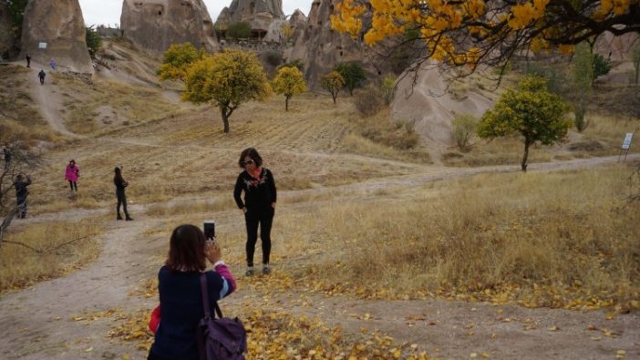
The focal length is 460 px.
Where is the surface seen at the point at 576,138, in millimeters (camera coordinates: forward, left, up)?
(30078, -16743, 2736)

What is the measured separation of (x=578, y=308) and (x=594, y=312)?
0.17m

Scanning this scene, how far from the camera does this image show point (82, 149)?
30.3m

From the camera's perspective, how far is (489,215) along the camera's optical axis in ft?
29.6

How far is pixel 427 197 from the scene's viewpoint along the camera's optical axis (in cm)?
1476

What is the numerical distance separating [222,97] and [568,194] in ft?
88.2

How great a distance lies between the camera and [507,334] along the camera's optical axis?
446 centimetres

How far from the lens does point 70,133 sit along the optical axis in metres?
33.8

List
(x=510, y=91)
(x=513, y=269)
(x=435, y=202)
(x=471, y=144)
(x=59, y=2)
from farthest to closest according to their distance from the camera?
(x=59, y=2), (x=471, y=144), (x=510, y=91), (x=435, y=202), (x=513, y=269)

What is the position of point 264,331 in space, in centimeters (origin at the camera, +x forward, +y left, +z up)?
(508, 61, -167)

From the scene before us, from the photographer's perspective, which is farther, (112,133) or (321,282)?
(112,133)

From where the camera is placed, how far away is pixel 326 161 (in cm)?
2589

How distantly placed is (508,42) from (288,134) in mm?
28607

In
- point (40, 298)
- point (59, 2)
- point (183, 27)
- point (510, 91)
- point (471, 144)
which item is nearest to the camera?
point (40, 298)

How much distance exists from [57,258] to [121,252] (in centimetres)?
138

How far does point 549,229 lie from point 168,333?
6333 millimetres

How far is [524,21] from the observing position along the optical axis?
14.0 feet

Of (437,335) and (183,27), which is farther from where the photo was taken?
(183,27)

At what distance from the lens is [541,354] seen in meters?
3.97

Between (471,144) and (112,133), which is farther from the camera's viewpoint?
(112,133)

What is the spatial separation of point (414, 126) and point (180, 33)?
4956 centimetres

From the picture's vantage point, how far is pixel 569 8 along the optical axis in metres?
4.77

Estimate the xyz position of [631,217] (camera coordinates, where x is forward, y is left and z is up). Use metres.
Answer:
(7.25, -4.90, -0.59)
